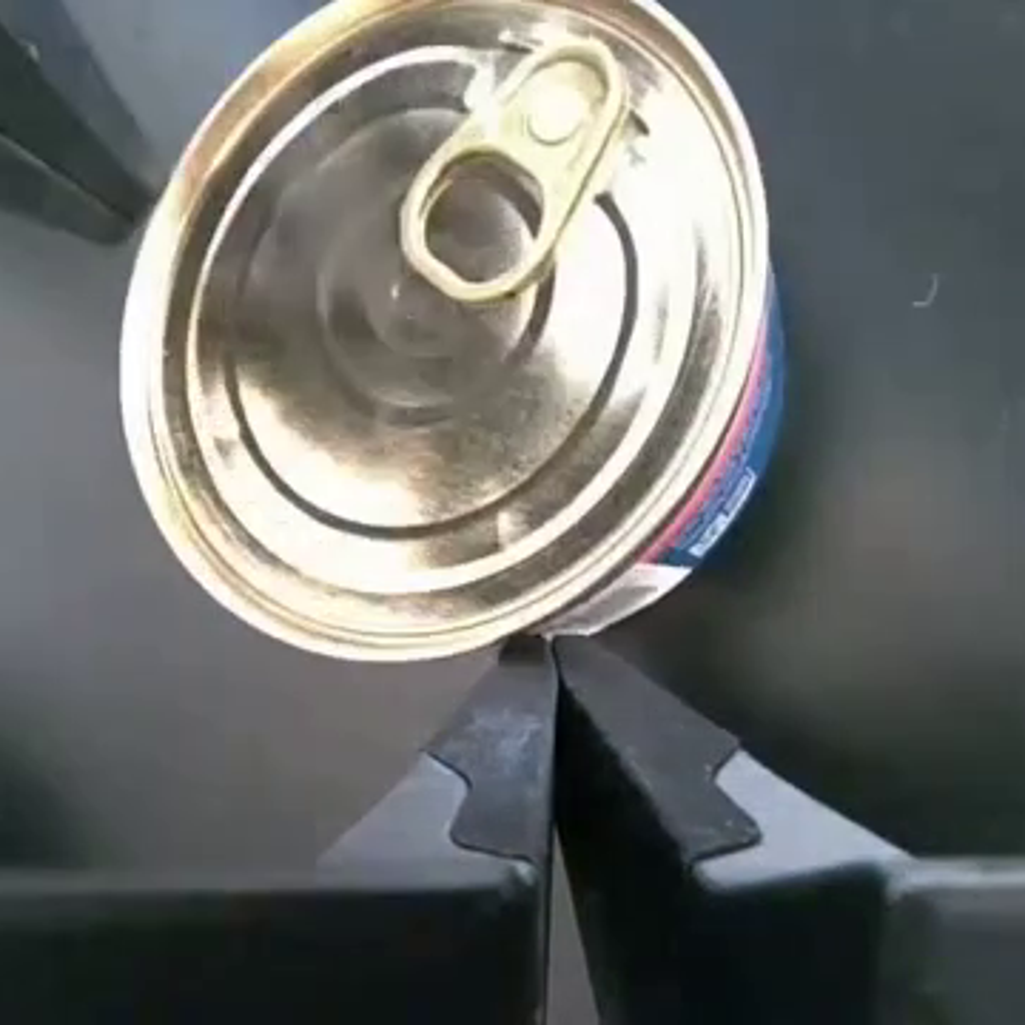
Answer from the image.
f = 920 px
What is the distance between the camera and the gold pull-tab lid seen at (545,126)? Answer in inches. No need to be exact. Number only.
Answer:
4
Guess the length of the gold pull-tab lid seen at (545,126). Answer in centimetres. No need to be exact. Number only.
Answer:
3
